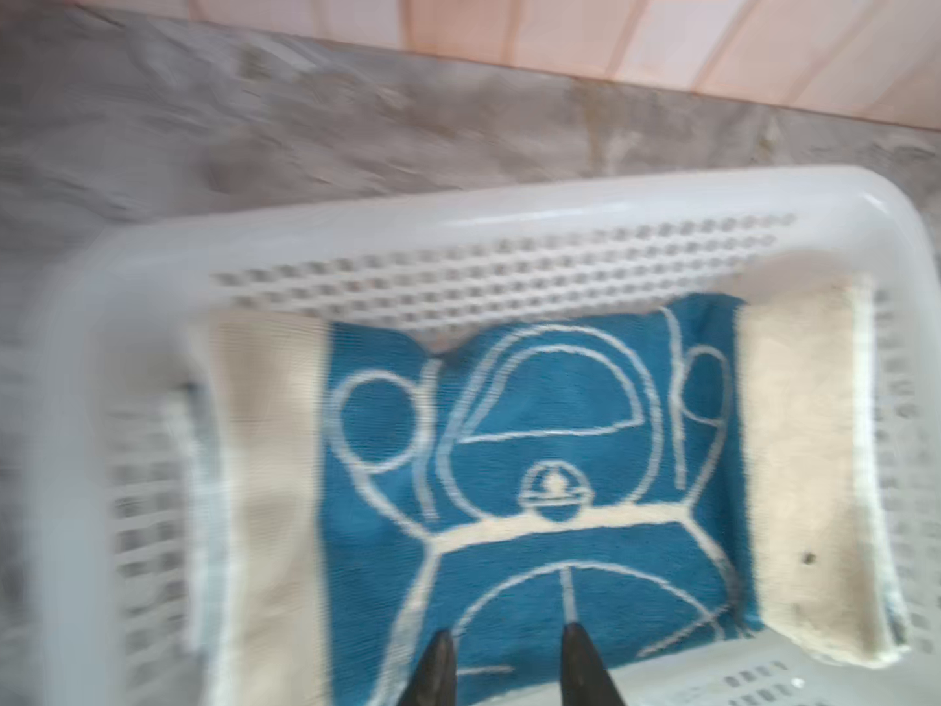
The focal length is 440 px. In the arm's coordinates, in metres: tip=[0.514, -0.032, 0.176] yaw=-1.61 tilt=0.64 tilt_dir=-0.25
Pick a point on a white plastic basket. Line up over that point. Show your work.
White plastic basket: pixel (436, 266)
Where the gripper would land: (464, 551)
Gap right in the picture ≈ -0.017 m
Gap up in the picture ≈ 0.117 m
Picture right, in the arm's axes = (cos(yaw), sin(yaw)) = (cos(-1.61), sin(-1.61)) = (-0.039, -0.999)
Picture up, in the arm's axes = (-sin(yaw), cos(yaw)) = (0.999, -0.039)
Move = gap right × picture right + gap up × picture up = -0.017 × (-0.039, -0.999) + 0.117 × (0.999, -0.039) = (0.118, 0.012) m
Goal = tip + move = (0.514, -0.032) + (0.118, 0.012) = (0.632, -0.020) m
Distance to move = √(0.118² + 0.012²) = 0.119 m
Already lined up (within 0.02 m)? 0.119 ≥ 0.02, so no
